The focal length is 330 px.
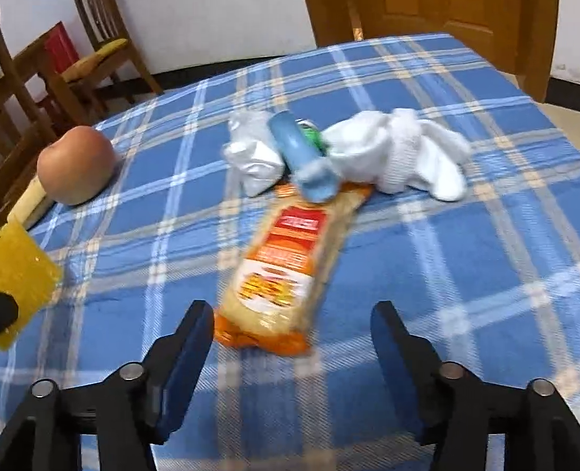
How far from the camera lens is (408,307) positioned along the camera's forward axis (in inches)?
5.42

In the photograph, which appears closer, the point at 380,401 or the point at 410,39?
the point at 380,401

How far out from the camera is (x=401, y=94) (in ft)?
0.767

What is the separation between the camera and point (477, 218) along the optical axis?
15.3cm

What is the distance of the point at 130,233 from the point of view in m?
0.213

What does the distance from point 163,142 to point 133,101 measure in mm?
1927

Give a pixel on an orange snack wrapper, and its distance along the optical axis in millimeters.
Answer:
[286,268], 141 millimeters

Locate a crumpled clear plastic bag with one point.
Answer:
(252, 154)

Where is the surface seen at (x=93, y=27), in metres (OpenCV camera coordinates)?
(-1.146, -1.181, 1.338)

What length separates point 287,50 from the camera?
4.232 ft

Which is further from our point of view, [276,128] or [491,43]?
[491,43]

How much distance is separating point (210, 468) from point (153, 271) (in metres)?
0.119

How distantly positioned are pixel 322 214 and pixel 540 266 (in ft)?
0.379

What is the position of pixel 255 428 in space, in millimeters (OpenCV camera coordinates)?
(-15, 83, 122)

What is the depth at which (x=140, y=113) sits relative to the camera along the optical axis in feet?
1.093

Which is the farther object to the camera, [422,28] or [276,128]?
[422,28]

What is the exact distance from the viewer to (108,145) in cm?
25.0

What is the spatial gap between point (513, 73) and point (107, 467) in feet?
5.360

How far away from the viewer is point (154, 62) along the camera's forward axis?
5.159 feet
